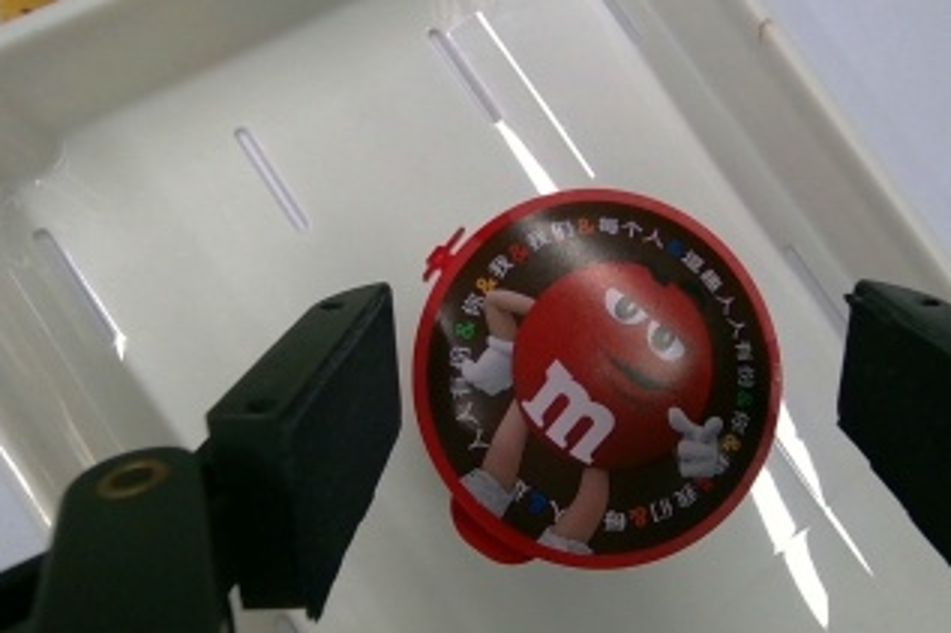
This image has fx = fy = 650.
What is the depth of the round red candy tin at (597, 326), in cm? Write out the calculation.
Physical size ≈ 6.3 cm
Edge pixels: (597, 190), (597, 565)
Size in pixels = 565 - 190 = 375 px
Depth = focal length · physical size / size in pixels = 650 · 6.3 / 375 = 10.9 cm
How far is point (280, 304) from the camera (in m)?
0.176
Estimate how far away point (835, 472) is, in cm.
19.7
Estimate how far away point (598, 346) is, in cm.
10.8
